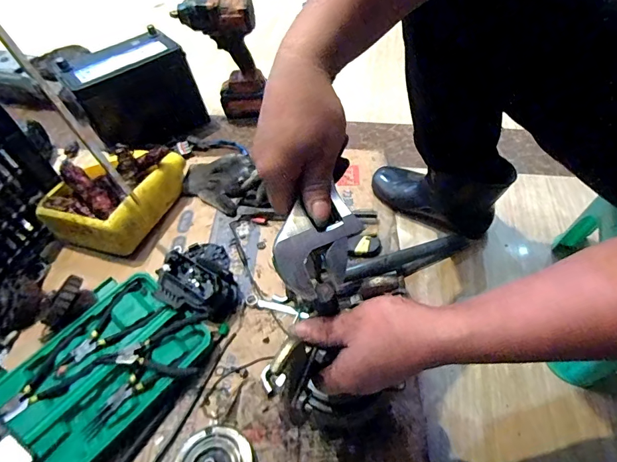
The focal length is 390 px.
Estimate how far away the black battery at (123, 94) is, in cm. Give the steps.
Endpoints: (74, 102), (186, 58)
Physical size ≈ 27.7 cm
Apparent size = √((186 - 74)² + (102 - 58)²) = 120 px
Depth = focal length · physical size / apparent size = 390 · 27.7 / 120 = 90.0 cm
